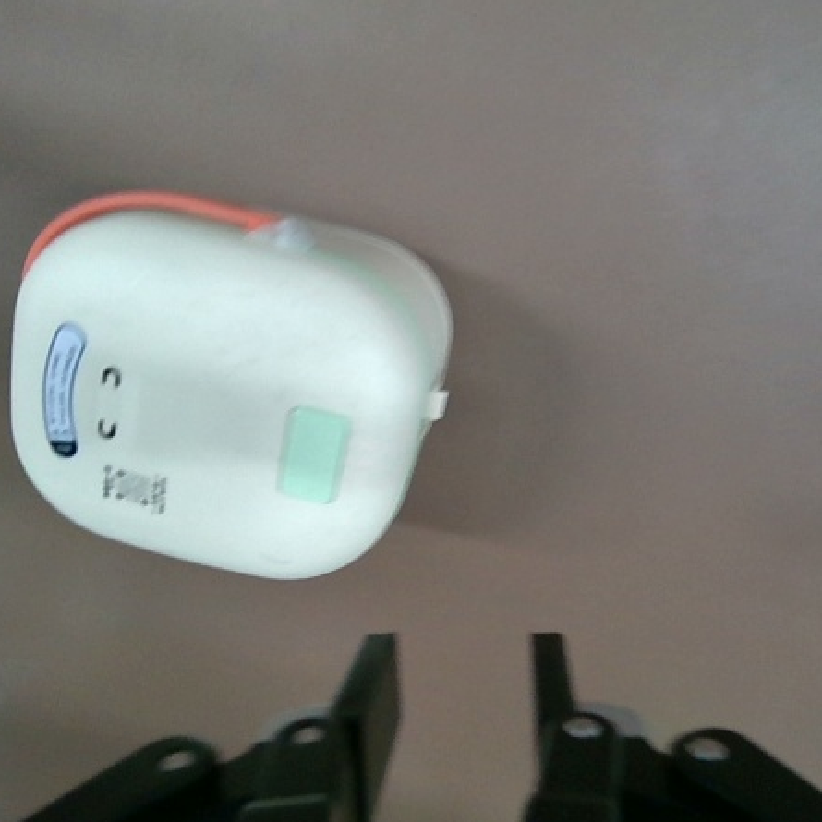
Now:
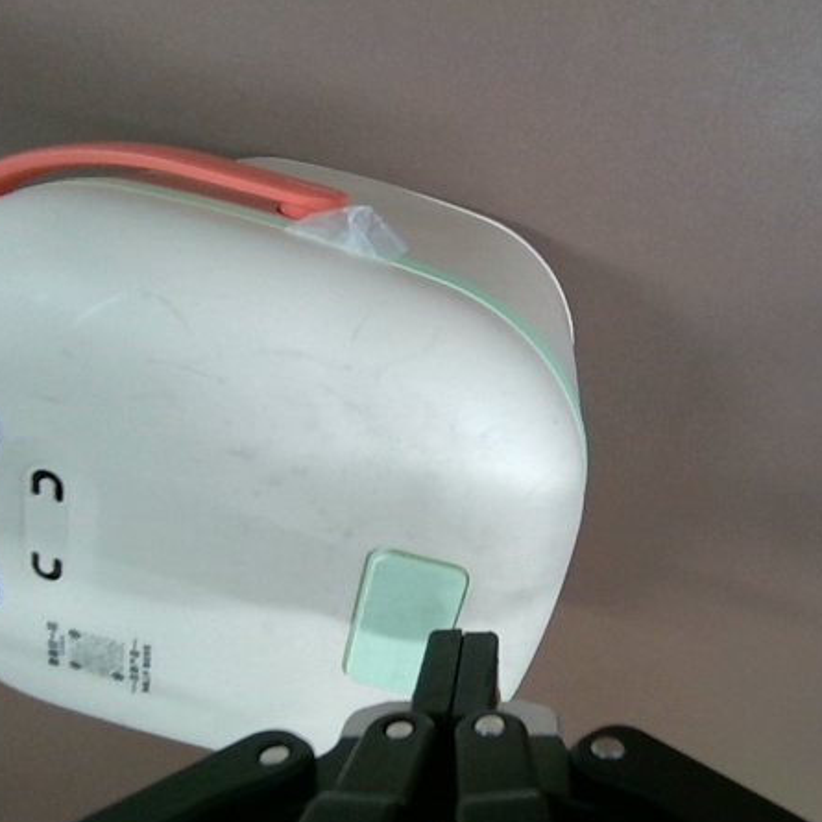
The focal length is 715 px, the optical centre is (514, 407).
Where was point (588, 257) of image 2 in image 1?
[465, 272]
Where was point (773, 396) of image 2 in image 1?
[603, 367]
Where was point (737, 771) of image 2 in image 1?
[616, 678]
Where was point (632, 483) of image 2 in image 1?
[510, 437]
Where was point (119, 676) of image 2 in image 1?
[145, 502]
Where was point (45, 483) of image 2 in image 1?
[110, 376]
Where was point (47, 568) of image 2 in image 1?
[107, 430]
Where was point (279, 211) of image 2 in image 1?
[245, 226]
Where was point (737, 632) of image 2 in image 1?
[601, 555]
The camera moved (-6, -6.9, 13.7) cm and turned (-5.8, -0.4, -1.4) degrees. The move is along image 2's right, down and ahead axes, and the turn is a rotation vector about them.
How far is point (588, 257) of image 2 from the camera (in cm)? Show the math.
Match in image 1: (465, 272)
Lens distortion: small
With the camera's turn undone = (465, 272) rotated by (5.8, 0.4, 1.4) degrees = (473, 194)
Shift in x = 473 - 588 = -115 px
Pixels from centre = 473 - 514 = -41 px
Depth = (focal length * move right - pixels from centre * move ahead) / shift = (715 * (-6) - (-41) * 13.7) / (-115) = (-4290 - (-561.7)) / (-115) = -3728.3 / (-115) = 32.4 cm
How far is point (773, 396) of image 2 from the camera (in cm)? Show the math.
Match in image 1: (603, 367)
Lens distortion: small
With the camera's turn undone = (603, 367) rotated by (5.8, 0.4, 1.4) degrees = (611, 296)
Shift in x = 611 - 773 = -162 px
Pixels from centre = 611 - 514 = 97 px
Depth = (focal length * move right - pixels from centre * move ahead) / shift = (715 * (-6) - 97 * 13.7) / (-162) = (-4290 - 1328.9) / (-162) = -5618.9 / (-162) = 34.7 cm
